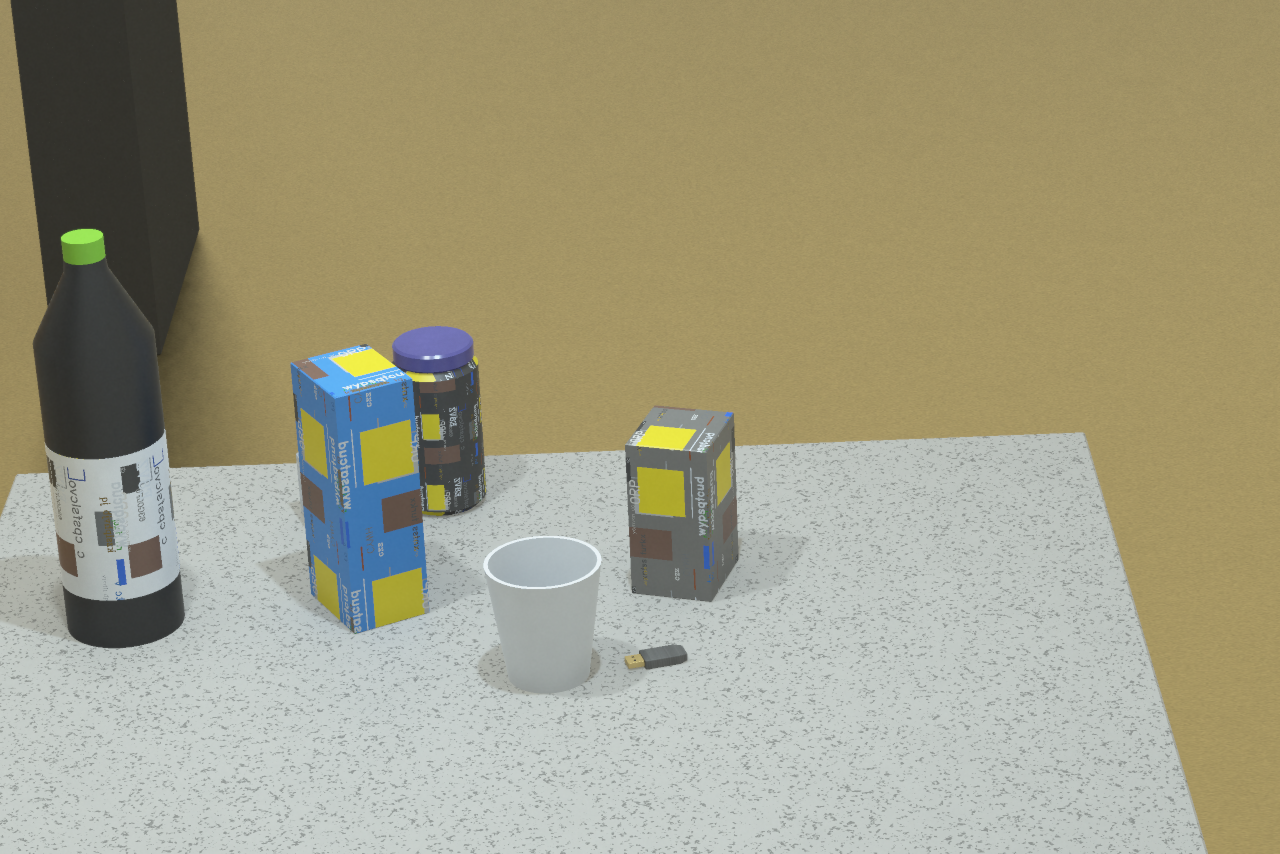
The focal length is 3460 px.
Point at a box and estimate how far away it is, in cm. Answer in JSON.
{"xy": [360, 487], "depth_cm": 252.9}
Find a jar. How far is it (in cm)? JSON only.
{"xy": [445, 416], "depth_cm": 270.9}
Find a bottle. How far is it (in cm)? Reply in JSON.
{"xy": [107, 456], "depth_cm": 250.3}
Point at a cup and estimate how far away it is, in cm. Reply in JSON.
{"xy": [545, 609], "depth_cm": 243.7}
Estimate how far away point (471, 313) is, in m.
4.990
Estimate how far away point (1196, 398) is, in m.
4.616
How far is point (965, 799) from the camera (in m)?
2.319
